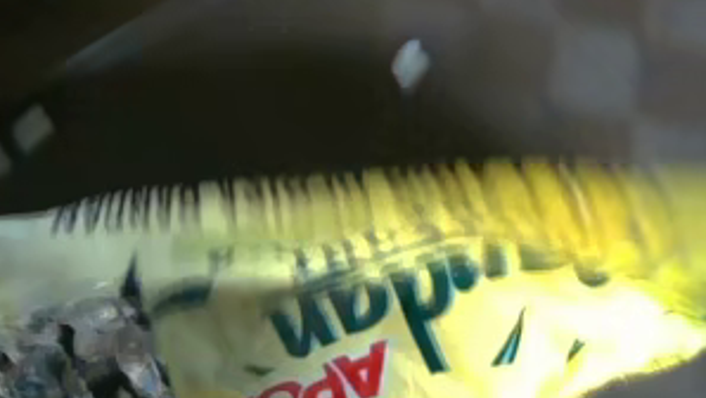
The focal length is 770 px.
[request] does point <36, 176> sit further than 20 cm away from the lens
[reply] No.
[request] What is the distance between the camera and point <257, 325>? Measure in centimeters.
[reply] 9.3 cm.
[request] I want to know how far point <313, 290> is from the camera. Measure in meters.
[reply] 0.095 m.
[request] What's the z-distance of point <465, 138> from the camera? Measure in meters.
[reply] 0.112 m.
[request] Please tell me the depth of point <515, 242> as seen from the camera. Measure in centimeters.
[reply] 10.3 cm.
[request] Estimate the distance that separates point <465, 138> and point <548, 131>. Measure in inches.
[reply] 0.5 in.
